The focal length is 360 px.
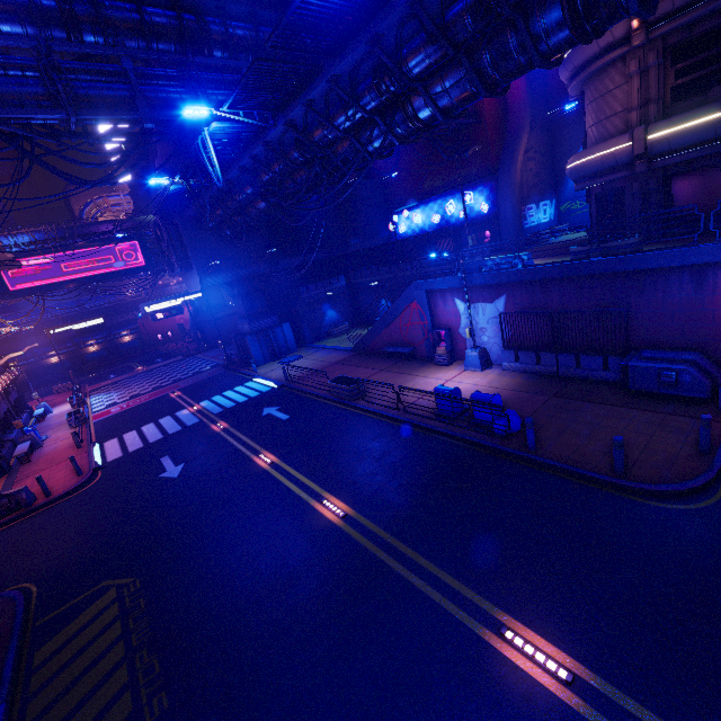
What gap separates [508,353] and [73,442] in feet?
86.8

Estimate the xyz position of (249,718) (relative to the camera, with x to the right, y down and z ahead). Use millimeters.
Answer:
(-1938, 6248, 6297)

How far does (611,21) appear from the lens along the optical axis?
794 centimetres

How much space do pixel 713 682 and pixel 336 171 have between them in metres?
17.8

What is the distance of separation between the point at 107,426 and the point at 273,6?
26462mm

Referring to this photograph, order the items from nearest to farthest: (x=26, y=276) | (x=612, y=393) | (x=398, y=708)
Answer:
1. (x=398, y=708)
2. (x=612, y=393)
3. (x=26, y=276)

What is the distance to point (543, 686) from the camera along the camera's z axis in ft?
18.8

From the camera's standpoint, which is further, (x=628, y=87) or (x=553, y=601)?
(x=628, y=87)

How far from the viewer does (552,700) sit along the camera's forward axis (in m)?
5.55

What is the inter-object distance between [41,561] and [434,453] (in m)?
13.7

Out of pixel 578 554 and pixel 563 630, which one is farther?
pixel 578 554

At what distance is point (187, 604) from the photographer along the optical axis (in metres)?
8.94

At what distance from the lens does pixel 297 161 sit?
15672 millimetres

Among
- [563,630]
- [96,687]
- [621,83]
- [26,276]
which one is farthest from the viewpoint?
[26,276]

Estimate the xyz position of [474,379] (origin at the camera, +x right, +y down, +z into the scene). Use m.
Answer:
(5.47, 0.89, 17.23)

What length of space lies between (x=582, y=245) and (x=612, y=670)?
1373cm

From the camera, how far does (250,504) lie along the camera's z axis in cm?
1231

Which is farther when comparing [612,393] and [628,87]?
[628,87]

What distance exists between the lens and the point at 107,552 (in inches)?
460

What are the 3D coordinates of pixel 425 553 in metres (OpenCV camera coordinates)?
(1.56, 4.65, 8.68)

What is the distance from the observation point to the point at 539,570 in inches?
299

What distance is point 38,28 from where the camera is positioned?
12.6 meters

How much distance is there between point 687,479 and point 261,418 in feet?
56.1
